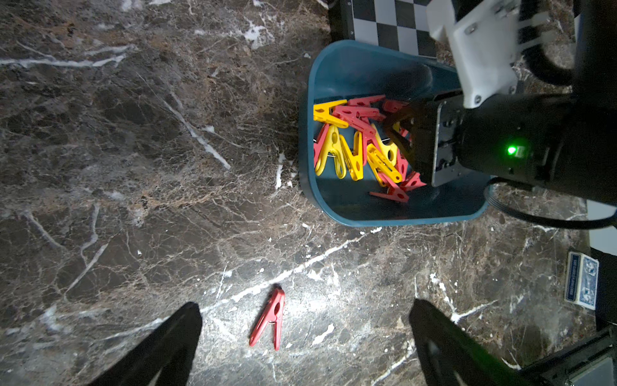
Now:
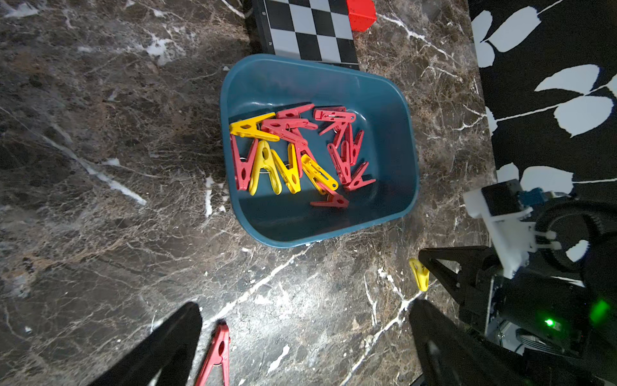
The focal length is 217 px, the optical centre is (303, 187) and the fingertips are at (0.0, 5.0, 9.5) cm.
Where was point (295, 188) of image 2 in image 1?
[357, 175]
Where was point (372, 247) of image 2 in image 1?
[427, 250]
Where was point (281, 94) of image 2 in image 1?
[354, 83]
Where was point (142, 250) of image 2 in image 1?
[223, 208]
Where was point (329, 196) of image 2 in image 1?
[389, 189]
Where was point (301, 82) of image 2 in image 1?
[376, 72]
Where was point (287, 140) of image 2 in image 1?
[355, 128]
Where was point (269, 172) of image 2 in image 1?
[335, 156]
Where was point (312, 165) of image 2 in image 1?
[377, 155]
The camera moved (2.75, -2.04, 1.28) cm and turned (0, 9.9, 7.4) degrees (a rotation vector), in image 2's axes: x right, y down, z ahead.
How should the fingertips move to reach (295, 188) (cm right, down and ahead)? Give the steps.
Same point in image 1: (357, 175)
Lens distortion: small
Without the rotation = (357, 175) rotated by (0, -9.9, -7.4) degrees = (317, 171)
Parallax in x = 317 - 295 = 22 px
Pixels from centre = 317 - 303 = 14 px
Depth = (focal length * move right - pixels from centre * move ahead) / parallax = (217 * 2.75 - 14 * 1.28) / 22 = (596.75 - 17.92) / 22 = 578.83 / 22 = 26.3 cm
Right of the camera = (x - centre x) * depth / focal length = (295 - 303) * 26.3 / 217 = -1.0 cm
Down from the camera = (y - centre y) * depth / focal length = (188 - 187) * 26.3 / 217 = 0.1 cm
Offset = (right, down, depth) - fingertips = (-1.0, 0.1, 26.3) - (0.0, 5.0, 9.5) = (-1.0, -4.9, 16.8) cm
Would closing now pinch that exact spot? no
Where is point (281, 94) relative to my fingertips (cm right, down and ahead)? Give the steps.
Same point in image 1: (354, 83)
Lens distortion: small, but non-square pixels can throw off triangulation
Depth ≈ 26.0 cm
Right of the camera ≈ -2.6 cm
Down from the camera ≈ -10.4 cm
Offset = (right, down, depth) - fingertips = (-2.6, -10.4, 26.0) - (0.0, 5.0, 9.5) = (-2.6, -15.4, 16.5) cm
Would closing now pinch that exact spot? no
